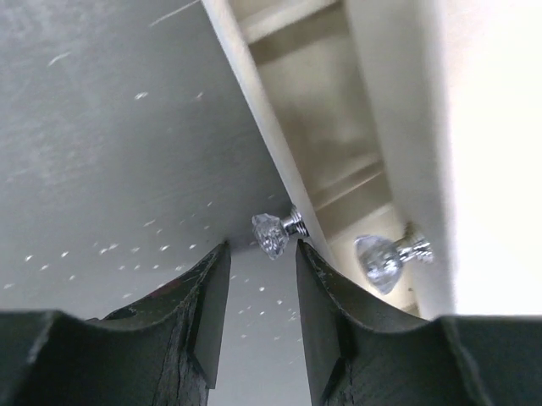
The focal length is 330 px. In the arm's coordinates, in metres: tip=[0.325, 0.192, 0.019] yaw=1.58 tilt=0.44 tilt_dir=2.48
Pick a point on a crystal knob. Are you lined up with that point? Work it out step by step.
Crystal knob: pixel (272, 230)
Where the gripper would land: (262, 250)
Offset right in the picture ≈ 0.003 m
Offset up in the picture ≈ 0.013 m
Picture right, in the arm's axes = (cos(yaw), sin(yaw)) = (cos(1.58), sin(1.58)) = (-0.009, 1.000)
Picture up, in the arm's axes = (-sin(yaw), cos(yaw)) = (-1.000, -0.009)
Move = offset right × picture right + offset up × picture up = 0.003 × (-0.009, 1.000) + 0.013 × (-1.000, -0.009) = (-0.013, 0.003) m
Goal = tip + move = (0.325, 0.192) + (-0.013, 0.003) = (0.312, 0.195) m
Distance to move = √((-0.013)² + 0.003²) = 0.013 m
Lined up (within 0.02 m)? 0.013 < 0.02, so yes
